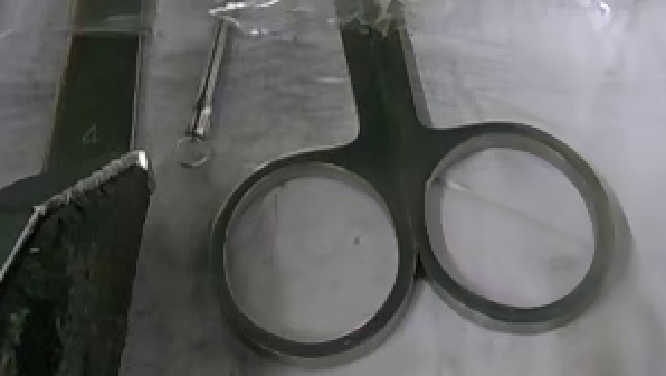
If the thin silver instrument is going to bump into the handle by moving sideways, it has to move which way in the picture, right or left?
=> Right.
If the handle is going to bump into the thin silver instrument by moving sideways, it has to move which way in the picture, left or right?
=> Left.
